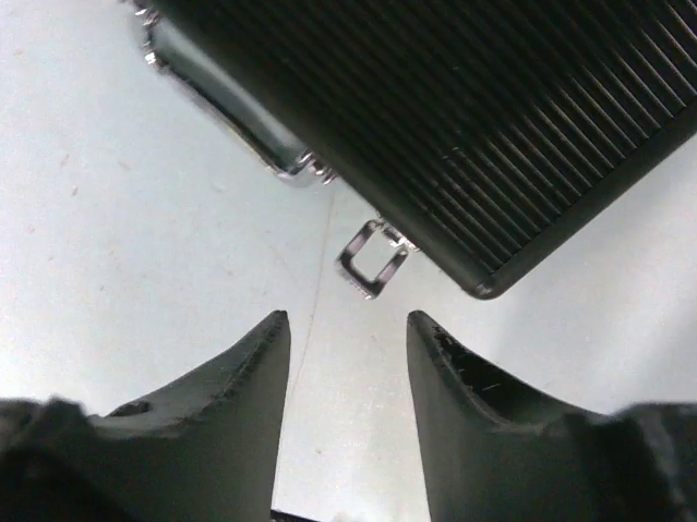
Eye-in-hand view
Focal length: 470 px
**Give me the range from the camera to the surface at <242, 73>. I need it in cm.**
Estimated at 17.7 cm.

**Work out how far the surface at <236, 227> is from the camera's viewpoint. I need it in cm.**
Around 27.2 cm.

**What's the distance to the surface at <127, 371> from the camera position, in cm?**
That's 32.4 cm.

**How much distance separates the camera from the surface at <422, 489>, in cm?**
That's 33.9 cm.

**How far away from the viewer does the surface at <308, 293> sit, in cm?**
About 28.4 cm.

